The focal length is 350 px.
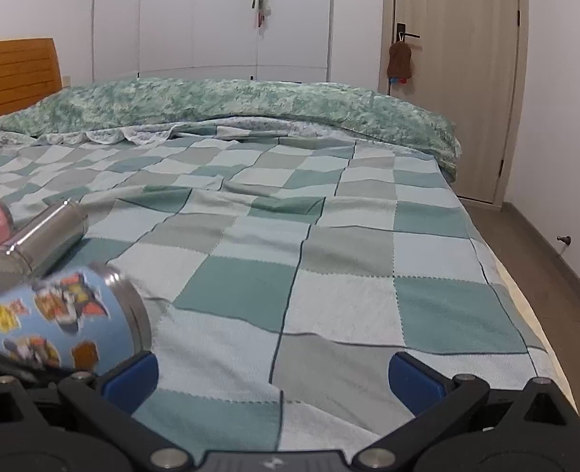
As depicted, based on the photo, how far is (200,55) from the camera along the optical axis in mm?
2025

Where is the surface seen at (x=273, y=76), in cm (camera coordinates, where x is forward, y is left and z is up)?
(201.5, 9.2, 98.0)

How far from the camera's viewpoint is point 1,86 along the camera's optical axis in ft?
4.350

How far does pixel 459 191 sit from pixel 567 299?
1.072m

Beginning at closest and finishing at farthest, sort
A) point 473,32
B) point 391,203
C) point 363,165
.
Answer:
point 391,203 < point 363,165 < point 473,32

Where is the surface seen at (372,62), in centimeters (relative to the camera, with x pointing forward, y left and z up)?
(187.1, -48.8, 103.0)

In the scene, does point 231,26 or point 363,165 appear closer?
point 363,165

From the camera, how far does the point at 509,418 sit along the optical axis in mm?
60

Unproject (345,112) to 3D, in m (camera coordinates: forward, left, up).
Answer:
(0.932, -0.154, 0.343)

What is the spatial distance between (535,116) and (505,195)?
0.586 meters

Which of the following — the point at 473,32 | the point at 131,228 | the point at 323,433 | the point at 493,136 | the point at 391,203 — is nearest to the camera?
the point at 323,433

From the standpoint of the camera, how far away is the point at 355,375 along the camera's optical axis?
0.217 meters

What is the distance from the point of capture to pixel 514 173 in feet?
6.316

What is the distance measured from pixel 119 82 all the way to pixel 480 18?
1.978m

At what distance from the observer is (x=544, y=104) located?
1510mm

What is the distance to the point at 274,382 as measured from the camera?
209 mm

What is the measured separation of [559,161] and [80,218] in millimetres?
1952

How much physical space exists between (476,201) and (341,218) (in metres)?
1.999

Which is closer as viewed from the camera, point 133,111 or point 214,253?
point 214,253

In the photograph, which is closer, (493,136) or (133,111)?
(133,111)

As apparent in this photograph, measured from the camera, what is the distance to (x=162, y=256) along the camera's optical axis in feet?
1.213

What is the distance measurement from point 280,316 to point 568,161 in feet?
5.803

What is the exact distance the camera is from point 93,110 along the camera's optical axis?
1.118 m
